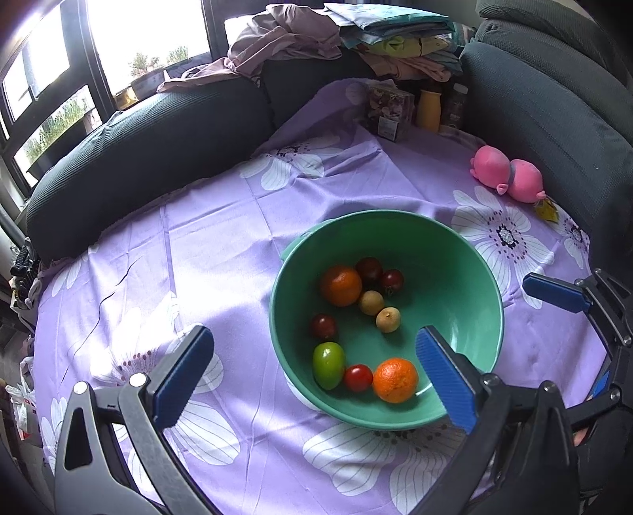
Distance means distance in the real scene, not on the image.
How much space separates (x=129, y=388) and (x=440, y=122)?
749 millimetres

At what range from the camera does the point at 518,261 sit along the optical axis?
0.946ft

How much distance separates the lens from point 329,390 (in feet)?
0.664

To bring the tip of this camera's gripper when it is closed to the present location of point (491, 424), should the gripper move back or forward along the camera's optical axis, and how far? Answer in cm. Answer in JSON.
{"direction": "back", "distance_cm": 8.6}

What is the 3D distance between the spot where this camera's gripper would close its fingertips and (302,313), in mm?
106

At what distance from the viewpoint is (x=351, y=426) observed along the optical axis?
0.543 ft

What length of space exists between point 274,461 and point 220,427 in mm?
68

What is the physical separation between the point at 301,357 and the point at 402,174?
328 mm

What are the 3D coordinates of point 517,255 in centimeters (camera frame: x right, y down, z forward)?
(32.4, -0.6, 29.5)

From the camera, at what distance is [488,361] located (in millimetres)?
147

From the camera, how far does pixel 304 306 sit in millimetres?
239

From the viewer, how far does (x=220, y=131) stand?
0.437 metres

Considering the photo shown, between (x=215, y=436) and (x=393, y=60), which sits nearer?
(x=215, y=436)

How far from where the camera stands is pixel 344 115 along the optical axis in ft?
1.597

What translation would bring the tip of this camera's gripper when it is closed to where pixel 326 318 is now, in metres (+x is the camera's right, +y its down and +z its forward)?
(0.010, 0.024, 0.107)

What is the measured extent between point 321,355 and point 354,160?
331mm

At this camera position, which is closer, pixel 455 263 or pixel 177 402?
pixel 177 402

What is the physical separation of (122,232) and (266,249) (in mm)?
353

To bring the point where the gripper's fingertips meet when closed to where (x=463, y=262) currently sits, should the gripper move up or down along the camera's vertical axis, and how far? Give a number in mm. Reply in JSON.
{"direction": "up", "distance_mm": 31}

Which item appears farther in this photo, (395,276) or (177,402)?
(395,276)

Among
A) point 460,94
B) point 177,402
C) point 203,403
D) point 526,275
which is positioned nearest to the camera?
point 177,402

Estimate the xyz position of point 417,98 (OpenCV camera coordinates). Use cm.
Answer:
(27.0, -43.3, 50.7)

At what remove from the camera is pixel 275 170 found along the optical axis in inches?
16.55

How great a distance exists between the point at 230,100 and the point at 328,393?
546 mm

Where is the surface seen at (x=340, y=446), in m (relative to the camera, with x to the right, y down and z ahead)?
(0.019, 0.153, 0.155)

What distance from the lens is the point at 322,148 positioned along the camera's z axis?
1.501 ft

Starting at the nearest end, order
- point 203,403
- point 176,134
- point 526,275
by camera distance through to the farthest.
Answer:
point 203,403 < point 526,275 < point 176,134
